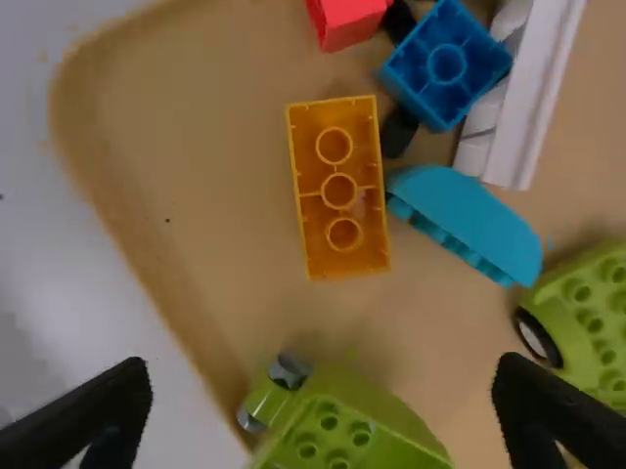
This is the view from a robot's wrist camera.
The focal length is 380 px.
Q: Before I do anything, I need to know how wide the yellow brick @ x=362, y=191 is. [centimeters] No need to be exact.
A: approximately 3 cm
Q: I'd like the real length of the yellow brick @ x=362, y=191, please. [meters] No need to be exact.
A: approximately 0.07 m
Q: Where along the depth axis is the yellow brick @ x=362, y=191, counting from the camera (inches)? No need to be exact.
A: approximately 6 in
